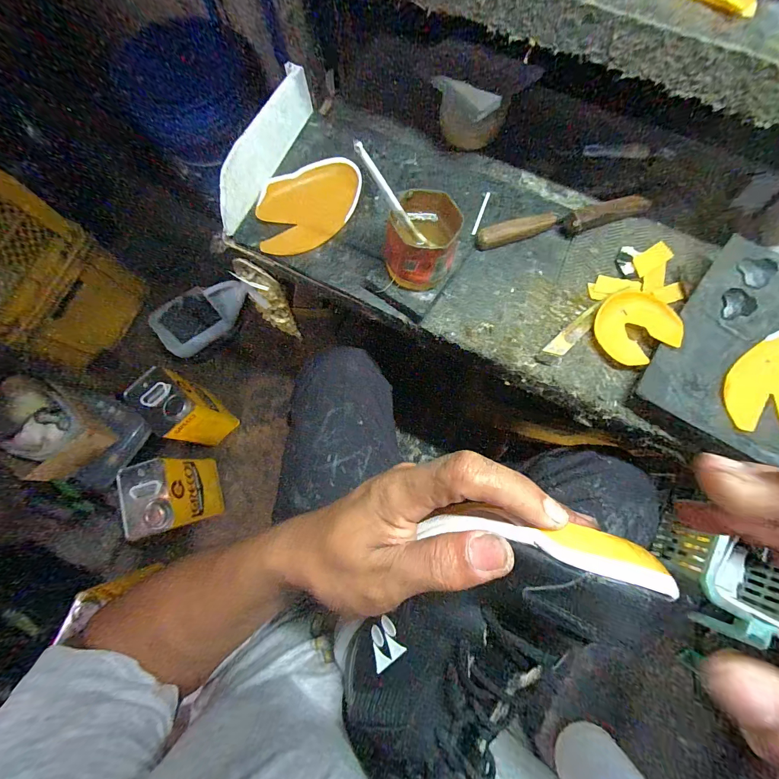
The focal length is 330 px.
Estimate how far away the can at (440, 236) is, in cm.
39.4
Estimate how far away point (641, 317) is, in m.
0.388
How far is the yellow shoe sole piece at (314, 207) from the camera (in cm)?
43.9
